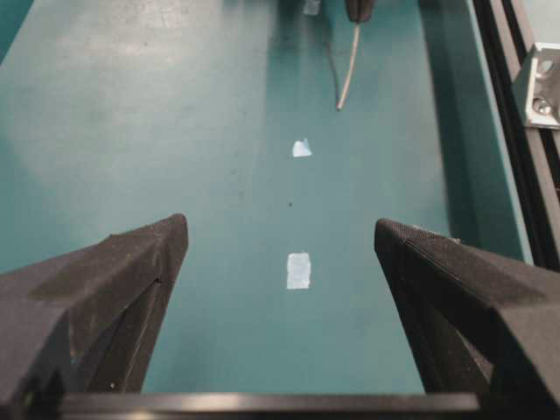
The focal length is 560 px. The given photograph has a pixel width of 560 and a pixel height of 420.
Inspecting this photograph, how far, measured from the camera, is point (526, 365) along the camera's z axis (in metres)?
0.090

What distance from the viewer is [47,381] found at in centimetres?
8.6

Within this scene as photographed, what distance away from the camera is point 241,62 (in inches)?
12.87

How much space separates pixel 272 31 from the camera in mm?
346

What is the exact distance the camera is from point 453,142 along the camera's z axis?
299 mm

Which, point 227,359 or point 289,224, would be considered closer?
point 227,359

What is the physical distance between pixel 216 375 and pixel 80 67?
0.196m

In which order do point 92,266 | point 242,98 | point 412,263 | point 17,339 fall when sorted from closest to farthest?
point 17,339 < point 92,266 < point 412,263 < point 242,98

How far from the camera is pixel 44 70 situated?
314 mm

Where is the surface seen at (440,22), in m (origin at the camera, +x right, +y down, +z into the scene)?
(0.110, -0.119, 0.360)

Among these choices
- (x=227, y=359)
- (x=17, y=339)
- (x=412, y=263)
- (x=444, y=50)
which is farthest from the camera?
(x=444, y=50)

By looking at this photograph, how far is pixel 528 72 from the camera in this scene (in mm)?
258

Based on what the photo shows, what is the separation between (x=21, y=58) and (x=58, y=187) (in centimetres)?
10.0

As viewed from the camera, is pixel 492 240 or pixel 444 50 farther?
pixel 444 50

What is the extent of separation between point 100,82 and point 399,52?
0.178 meters

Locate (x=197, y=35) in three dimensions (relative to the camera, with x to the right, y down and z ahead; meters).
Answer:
(-0.045, -0.104, 0.340)

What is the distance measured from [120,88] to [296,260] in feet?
0.468

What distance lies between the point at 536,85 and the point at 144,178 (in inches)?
7.63

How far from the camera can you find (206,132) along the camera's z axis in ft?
0.964

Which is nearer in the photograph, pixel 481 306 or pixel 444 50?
pixel 481 306

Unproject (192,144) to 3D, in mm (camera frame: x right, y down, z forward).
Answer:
(-41, -32, 288)

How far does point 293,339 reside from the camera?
0.230 meters

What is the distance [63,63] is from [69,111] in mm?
40
